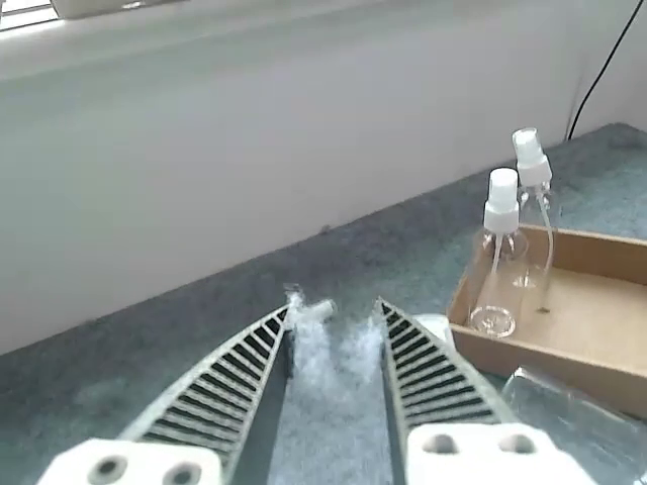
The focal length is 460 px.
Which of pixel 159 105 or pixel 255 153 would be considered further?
pixel 255 153

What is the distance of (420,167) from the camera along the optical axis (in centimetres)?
55.9

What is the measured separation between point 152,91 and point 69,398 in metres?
0.27

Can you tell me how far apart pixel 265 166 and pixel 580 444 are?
0.35 meters

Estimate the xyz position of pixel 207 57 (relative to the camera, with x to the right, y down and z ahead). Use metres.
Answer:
(-0.100, -0.160, 0.396)

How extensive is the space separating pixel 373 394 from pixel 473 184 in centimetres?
34.1

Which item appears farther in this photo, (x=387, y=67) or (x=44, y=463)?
(x=387, y=67)

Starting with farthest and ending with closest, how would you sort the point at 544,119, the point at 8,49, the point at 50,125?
the point at 544,119 → the point at 50,125 → the point at 8,49

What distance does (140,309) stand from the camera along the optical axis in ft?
1.54

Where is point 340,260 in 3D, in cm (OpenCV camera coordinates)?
(1.8, 1.9, 49.0)

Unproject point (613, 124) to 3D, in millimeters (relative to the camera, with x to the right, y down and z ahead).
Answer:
(419, -170, 663)

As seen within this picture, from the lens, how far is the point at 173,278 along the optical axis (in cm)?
48.4

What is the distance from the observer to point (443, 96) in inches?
20.64

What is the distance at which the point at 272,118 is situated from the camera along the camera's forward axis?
44.8cm

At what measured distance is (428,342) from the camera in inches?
4.61

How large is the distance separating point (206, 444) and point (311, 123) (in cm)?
41.7

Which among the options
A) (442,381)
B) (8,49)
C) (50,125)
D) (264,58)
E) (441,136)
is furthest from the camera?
(441,136)

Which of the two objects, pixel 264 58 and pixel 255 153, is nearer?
pixel 264 58

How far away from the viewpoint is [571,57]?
0.58 metres

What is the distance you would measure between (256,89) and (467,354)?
296 millimetres

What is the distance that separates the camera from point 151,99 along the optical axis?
393 millimetres

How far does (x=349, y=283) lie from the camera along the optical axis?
0.46 metres

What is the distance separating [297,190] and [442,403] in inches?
16.39
